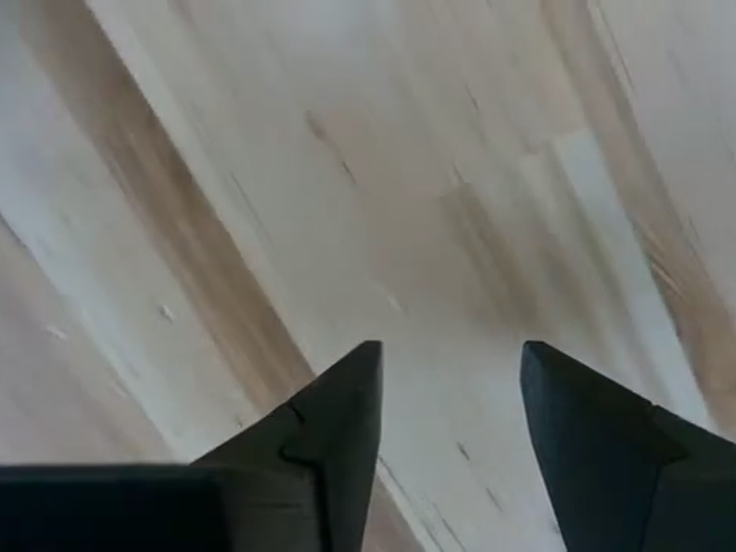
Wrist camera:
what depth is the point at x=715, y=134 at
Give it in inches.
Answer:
Around 4.4 inches
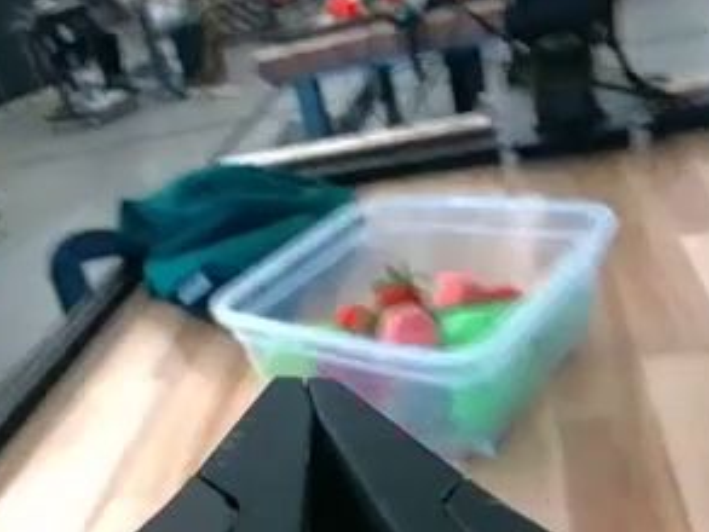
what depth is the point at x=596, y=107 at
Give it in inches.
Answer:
Around 28.4 inches
